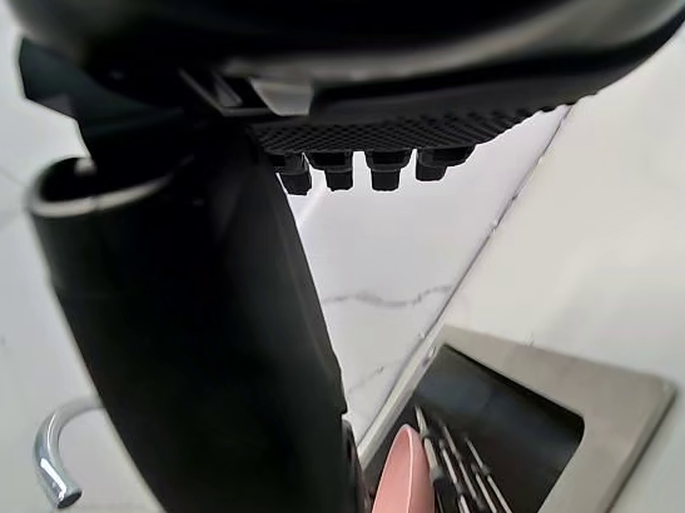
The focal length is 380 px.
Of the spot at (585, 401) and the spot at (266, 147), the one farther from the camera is the spot at (585, 401).
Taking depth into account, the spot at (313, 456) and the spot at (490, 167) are 60.7cm apart.
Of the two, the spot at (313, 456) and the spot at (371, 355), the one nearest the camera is the spot at (313, 456).
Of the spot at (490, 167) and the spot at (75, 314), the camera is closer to the spot at (75, 314).
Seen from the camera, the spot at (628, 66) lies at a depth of 5.1cm.
